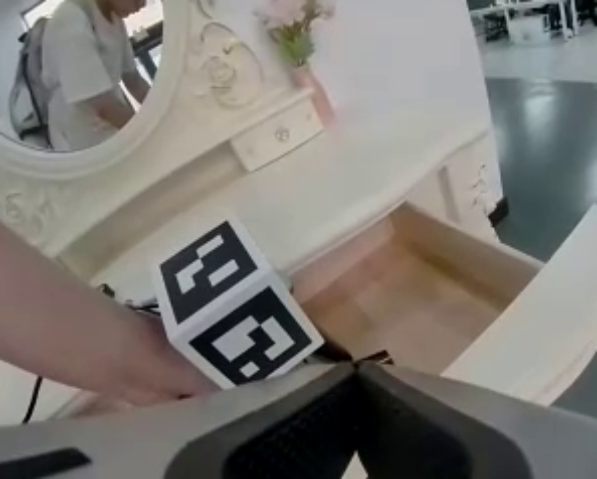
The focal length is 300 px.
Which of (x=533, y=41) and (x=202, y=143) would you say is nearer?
(x=202, y=143)

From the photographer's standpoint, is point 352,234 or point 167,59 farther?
point 167,59

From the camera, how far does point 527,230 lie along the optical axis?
1.039 metres

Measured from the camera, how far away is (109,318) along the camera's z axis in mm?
164

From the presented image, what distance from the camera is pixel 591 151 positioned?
1142 millimetres

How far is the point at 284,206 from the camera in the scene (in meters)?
0.396

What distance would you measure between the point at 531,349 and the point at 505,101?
2.698m

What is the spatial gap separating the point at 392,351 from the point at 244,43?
0.617 metres

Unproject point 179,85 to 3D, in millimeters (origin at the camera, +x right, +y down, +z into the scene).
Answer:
(-243, -296, 560)

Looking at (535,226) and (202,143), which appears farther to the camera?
(535,226)

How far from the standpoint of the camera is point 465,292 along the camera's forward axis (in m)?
0.318

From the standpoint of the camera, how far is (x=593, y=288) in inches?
5.97

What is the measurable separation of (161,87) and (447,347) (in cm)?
64.3

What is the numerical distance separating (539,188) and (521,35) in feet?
15.386

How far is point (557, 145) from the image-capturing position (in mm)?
1316

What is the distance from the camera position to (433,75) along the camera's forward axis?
750 millimetres

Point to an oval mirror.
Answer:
[47, 13]

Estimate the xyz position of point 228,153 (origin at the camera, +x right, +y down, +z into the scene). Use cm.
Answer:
(-15.0, -17.6, 63.2)
